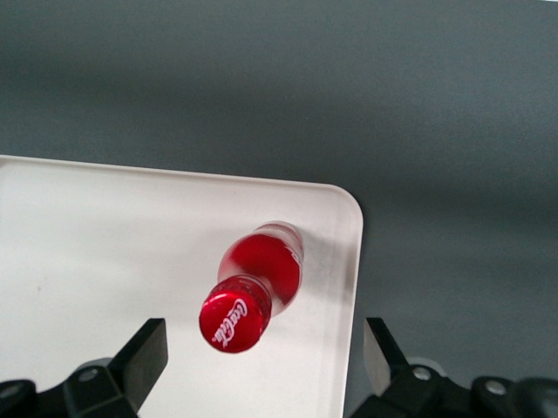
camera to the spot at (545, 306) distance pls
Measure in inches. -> 12.2 in.
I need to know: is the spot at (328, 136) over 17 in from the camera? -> No.
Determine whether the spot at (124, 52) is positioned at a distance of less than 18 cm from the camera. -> No.
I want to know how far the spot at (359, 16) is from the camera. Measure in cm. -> 31.1 cm.
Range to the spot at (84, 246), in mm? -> 328 mm.
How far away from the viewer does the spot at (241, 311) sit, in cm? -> 13.6 cm.
